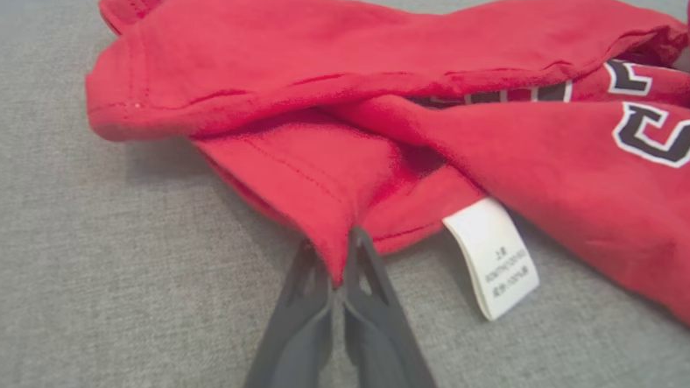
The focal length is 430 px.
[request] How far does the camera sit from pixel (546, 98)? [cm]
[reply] about 17.1 centimeters
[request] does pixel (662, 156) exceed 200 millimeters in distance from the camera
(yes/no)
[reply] no
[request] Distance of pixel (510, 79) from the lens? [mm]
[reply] about 163 millimeters
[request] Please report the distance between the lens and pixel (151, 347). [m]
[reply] about 0.104 meters
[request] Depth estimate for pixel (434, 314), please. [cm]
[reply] about 12.0 centimeters
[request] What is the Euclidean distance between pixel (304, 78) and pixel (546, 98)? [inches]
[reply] about 3.9 inches
